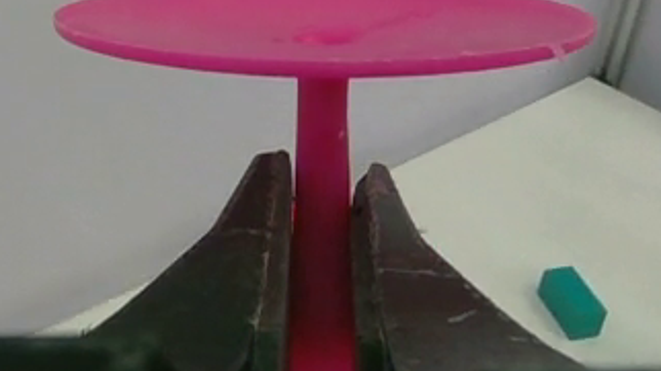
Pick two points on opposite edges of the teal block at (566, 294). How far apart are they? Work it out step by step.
True span ~ 5.8 cm
Opposite edges: (548, 269), (596, 335)
Span in the image = sqrt((596 - 548)**2 + (335 - 269)**2) = 82 px
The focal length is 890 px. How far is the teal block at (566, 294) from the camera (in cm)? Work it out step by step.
Depth = focal length * true span / span in the image = 890 * 5.8 / 82 = 63.0 cm
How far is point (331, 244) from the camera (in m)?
0.116
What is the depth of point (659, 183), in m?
0.839
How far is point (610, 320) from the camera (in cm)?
66.4
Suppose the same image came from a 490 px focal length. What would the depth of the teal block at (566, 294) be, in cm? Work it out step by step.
Depth = focal length * true span / span in the image = 490 * 5.8 / 82 = 34.7 cm
